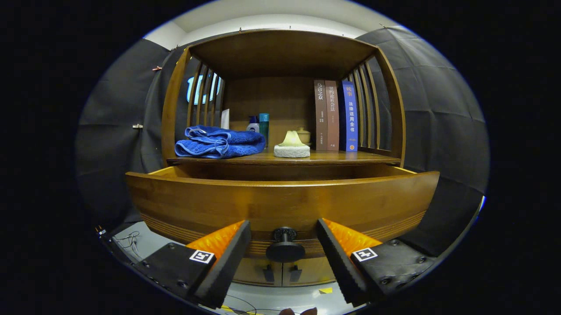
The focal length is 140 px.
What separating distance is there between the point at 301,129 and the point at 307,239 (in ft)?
1.439

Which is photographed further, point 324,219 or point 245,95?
point 245,95

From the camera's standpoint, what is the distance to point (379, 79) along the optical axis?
68.2 centimetres

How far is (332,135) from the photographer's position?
0.417m

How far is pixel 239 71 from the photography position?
0.450 meters

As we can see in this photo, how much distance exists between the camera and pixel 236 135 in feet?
0.951

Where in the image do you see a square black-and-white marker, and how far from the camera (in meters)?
[201, 256], 0.058 meters

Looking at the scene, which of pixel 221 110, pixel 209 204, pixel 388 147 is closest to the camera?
pixel 209 204

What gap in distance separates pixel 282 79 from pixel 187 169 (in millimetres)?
557

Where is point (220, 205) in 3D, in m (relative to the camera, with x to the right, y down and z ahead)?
(-0.066, 0.051, 0.135)

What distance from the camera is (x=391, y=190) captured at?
0.136m

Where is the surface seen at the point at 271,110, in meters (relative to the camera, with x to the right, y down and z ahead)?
(-0.050, -0.255, 0.566)

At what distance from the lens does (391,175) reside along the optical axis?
0.787 feet

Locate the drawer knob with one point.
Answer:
(285, 245)

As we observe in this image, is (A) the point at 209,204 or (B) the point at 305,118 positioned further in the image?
(B) the point at 305,118

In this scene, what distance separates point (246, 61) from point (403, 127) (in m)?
0.531

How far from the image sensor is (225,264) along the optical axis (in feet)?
0.198

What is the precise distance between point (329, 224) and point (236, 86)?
67.6 cm

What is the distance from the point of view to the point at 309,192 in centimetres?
13.4
